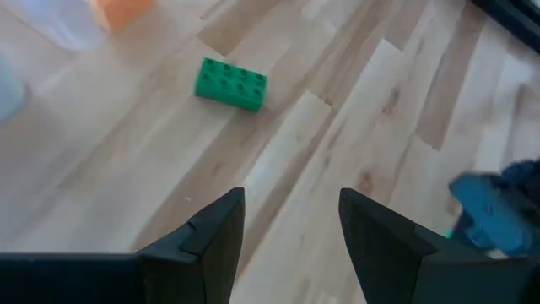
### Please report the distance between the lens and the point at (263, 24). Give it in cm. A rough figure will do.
31 cm

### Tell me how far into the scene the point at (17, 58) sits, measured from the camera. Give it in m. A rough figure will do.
0.23 m

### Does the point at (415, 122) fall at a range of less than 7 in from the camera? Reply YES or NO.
NO

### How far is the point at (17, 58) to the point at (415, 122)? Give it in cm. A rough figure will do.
41 cm

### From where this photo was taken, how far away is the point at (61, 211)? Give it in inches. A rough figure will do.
8 in

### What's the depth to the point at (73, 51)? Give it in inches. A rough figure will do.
10 in

